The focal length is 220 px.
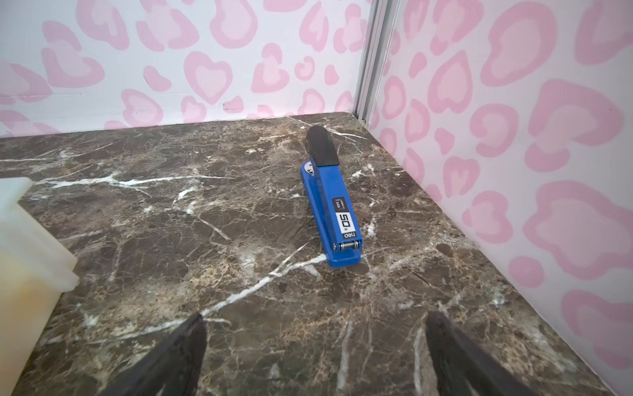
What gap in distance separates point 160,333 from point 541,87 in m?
0.394

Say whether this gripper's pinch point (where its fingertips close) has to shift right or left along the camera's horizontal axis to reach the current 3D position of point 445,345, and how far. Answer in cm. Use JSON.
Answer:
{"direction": "right", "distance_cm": 4.8}

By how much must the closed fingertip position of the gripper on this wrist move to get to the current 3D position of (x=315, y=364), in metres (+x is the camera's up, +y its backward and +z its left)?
(-0.058, -0.061, -0.001)

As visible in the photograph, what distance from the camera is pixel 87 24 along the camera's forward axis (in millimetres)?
295

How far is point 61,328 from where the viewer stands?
0.158 meters

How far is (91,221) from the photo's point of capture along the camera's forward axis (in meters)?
0.222

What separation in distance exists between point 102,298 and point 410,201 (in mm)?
314

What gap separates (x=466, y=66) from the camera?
0.939 feet

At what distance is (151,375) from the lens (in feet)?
0.214

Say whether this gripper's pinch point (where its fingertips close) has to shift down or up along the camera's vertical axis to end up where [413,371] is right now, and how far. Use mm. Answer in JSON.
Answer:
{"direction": "down", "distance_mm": 65}

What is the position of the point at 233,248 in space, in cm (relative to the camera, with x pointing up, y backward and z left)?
(-4.6, -21.3, 7.8)

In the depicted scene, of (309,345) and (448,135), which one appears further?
(448,135)

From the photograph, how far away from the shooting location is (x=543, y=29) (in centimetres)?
21.5

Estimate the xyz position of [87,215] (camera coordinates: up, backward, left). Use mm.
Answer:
(-17, -226, 231)

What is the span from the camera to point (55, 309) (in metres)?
0.166

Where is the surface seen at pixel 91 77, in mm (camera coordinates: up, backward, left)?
(166, -327, 329)

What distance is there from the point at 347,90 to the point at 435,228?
1.083 feet

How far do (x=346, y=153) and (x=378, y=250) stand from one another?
16.5 cm

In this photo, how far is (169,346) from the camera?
0.075m

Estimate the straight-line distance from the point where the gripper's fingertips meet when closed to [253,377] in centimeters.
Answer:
9.1

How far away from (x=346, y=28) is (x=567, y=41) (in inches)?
11.75

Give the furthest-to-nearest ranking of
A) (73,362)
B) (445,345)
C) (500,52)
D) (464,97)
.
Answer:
1. (464,97)
2. (500,52)
3. (73,362)
4. (445,345)

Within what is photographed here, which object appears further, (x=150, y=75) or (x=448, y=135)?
(x=150, y=75)

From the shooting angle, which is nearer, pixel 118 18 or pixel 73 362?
pixel 73 362

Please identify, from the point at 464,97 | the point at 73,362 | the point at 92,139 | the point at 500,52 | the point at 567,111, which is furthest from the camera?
the point at 92,139

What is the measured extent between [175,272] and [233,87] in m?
0.318

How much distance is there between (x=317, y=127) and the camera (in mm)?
263
